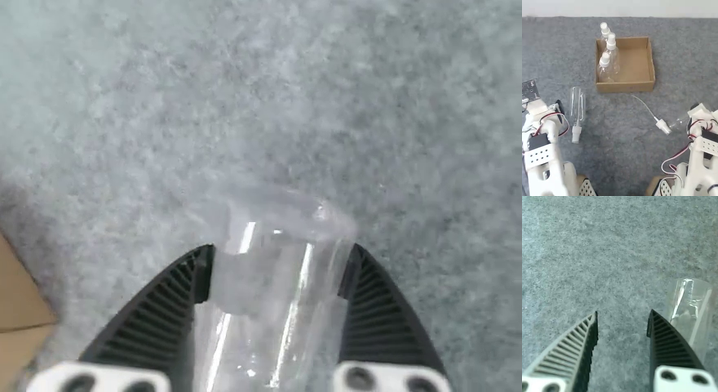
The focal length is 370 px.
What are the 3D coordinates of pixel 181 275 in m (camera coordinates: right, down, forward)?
(-0.026, 0.024, 0.113)

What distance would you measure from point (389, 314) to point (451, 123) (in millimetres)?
86

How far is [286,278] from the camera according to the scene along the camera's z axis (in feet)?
0.459

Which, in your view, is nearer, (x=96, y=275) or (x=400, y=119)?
(x=400, y=119)

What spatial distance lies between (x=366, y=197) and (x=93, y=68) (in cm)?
19.2

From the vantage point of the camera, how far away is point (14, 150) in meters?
0.254

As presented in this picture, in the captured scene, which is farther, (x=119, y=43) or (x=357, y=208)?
(x=119, y=43)

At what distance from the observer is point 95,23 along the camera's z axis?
24.5 cm

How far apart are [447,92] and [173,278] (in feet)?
0.410

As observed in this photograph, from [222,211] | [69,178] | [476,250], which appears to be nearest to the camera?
[476,250]

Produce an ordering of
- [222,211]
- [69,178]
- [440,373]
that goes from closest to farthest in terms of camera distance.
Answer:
[440,373] < [222,211] < [69,178]

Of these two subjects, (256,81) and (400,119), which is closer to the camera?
(400,119)

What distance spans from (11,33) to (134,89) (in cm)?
15.5

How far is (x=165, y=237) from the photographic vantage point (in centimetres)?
18.9

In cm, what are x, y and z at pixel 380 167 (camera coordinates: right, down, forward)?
(4.6, -1.2, 15.2)

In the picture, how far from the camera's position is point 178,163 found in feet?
0.639

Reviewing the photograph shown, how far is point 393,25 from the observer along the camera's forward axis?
6.33 inches

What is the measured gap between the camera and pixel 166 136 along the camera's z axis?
201 mm

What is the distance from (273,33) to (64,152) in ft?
0.490

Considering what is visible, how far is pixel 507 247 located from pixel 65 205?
8.94 inches

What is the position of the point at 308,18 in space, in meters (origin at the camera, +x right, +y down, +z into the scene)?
(0.019, -0.086, 0.179)

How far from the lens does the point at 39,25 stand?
10.68 inches

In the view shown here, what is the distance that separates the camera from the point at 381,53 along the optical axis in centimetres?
16.1
